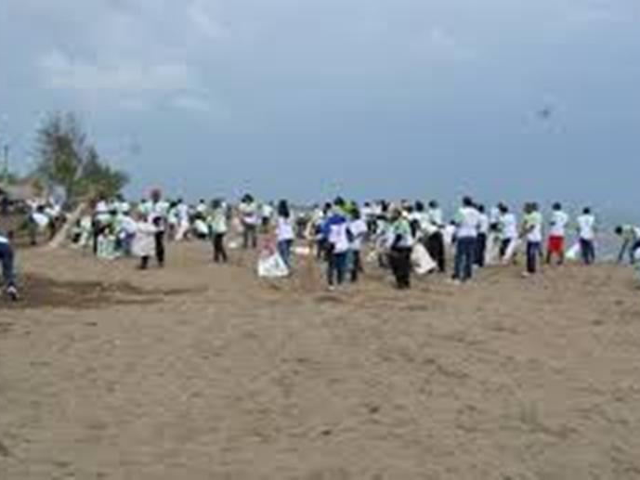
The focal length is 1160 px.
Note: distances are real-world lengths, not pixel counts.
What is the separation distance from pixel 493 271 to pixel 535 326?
413 inches

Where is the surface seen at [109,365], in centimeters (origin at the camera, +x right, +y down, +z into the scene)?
(-242, 144, 1335)

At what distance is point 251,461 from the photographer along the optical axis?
8969mm

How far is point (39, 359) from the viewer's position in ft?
45.1

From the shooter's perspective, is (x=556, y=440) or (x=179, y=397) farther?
(x=179, y=397)

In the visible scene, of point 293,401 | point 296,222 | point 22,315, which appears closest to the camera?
point 293,401

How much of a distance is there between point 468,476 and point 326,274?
17328mm

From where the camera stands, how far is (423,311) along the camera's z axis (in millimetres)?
19120

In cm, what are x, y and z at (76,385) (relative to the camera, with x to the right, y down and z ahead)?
(-252, 151, 1205)

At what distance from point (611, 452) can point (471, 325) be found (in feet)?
26.0

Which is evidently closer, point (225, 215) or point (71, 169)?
point (225, 215)

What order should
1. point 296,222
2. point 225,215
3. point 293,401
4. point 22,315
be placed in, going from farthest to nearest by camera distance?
point 296,222 > point 225,215 > point 22,315 > point 293,401

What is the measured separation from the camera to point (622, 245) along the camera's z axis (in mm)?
34353

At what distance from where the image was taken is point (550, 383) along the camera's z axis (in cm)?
1233

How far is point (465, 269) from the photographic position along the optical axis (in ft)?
81.0

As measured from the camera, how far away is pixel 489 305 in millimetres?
20057

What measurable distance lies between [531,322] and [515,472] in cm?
918

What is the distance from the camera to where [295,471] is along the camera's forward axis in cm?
874

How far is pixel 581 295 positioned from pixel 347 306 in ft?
18.3

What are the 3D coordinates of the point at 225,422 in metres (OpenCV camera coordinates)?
(-0.84, 1.62, 10.31)

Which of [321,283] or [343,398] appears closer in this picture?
[343,398]

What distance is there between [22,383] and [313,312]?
728cm

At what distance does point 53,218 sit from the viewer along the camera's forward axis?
136ft
